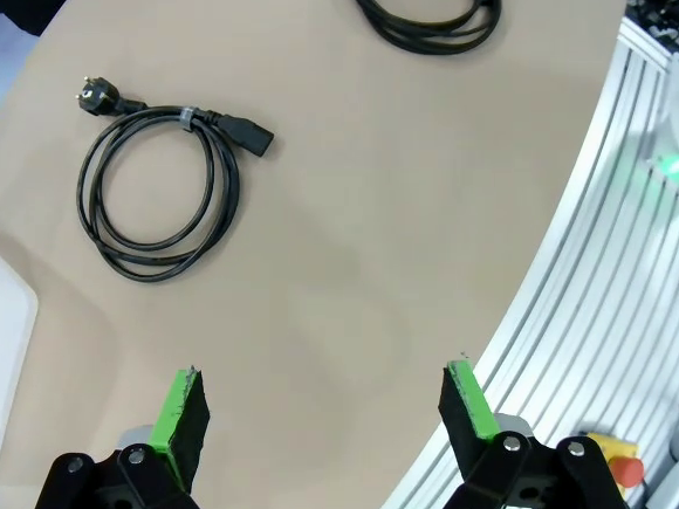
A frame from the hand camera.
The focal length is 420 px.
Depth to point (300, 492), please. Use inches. 13.0 inches
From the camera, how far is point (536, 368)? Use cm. 47.3 centimeters
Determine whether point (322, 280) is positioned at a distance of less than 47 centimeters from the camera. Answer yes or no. yes
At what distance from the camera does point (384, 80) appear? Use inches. 14.0 inches
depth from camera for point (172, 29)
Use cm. 36.9 centimeters
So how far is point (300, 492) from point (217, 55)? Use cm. 40.8 centimeters
